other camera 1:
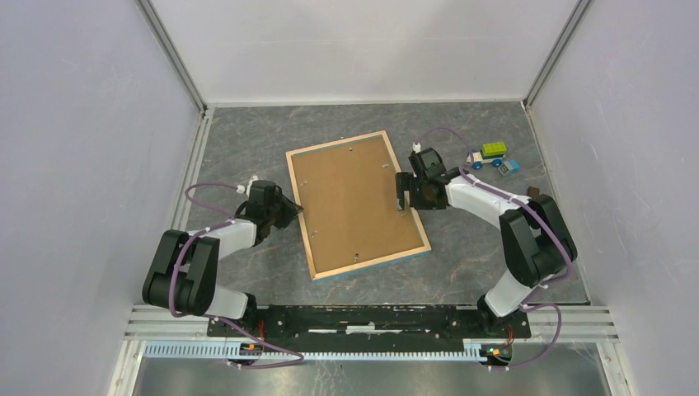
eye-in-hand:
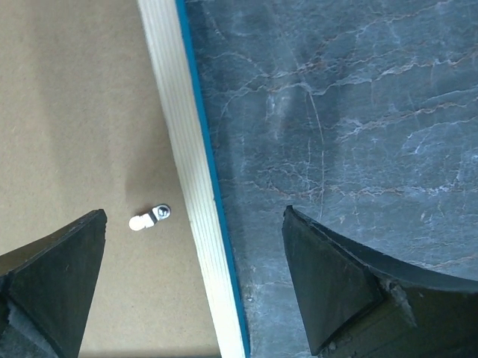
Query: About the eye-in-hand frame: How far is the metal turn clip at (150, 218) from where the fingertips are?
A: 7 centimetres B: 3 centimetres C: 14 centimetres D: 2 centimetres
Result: B
